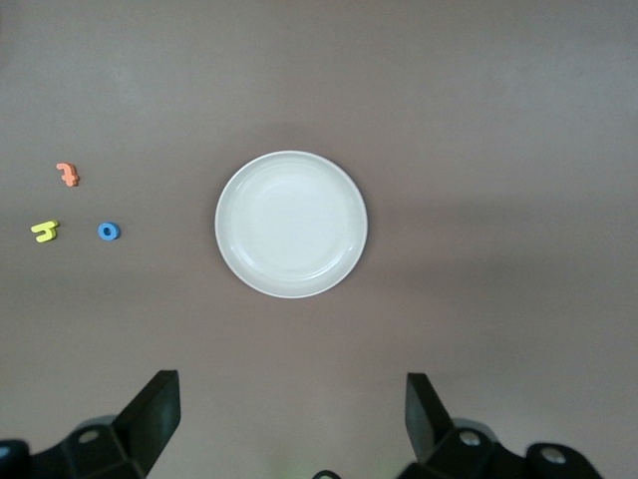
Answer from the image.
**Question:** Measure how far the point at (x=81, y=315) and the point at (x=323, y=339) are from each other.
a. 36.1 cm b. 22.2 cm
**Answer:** a.

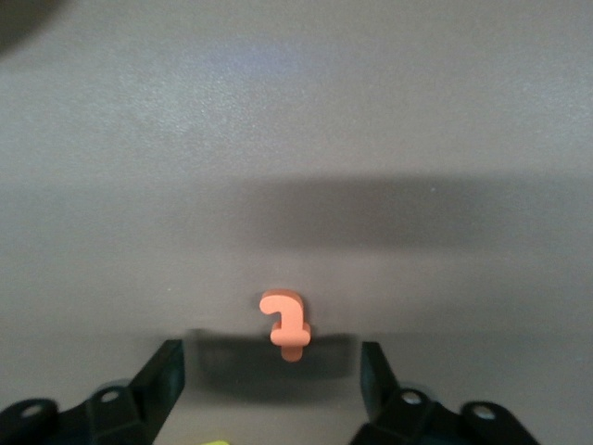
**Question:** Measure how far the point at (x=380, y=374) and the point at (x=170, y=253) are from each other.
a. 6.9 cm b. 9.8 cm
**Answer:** b.

